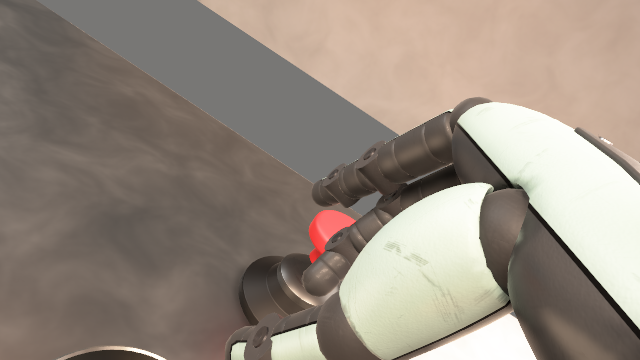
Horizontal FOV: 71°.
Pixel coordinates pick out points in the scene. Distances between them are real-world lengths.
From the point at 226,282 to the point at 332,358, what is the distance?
278 mm

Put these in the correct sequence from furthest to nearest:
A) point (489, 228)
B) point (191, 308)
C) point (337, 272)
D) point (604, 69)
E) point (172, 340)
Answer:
point (604, 69), point (191, 308), point (172, 340), point (337, 272), point (489, 228)

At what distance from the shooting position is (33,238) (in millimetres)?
297

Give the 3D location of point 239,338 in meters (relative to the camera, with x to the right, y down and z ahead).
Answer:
(-0.023, 0.044, 0.125)

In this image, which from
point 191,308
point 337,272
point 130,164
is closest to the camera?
point 337,272

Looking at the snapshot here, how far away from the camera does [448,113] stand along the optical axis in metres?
0.123

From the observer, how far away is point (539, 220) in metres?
0.068

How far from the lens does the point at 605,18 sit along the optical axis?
11.073ft

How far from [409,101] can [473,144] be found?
3.976 meters

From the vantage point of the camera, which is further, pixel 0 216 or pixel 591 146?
pixel 0 216

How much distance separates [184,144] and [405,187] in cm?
37.6

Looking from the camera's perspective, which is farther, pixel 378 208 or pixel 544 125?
pixel 378 208

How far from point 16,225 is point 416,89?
3825 millimetres

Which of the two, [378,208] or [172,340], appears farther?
[172,340]

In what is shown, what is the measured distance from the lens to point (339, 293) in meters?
0.094

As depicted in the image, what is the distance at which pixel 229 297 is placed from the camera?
346 millimetres

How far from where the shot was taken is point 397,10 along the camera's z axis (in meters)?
3.688

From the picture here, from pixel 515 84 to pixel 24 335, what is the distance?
13.025 ft

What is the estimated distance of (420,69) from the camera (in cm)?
381.8

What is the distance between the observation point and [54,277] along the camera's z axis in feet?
0.928

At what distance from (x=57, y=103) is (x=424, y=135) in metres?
0.408

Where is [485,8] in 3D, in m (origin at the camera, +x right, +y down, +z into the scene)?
(1.306, -1.354, 3.535)

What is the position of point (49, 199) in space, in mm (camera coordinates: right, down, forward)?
(-198, 14, 329)
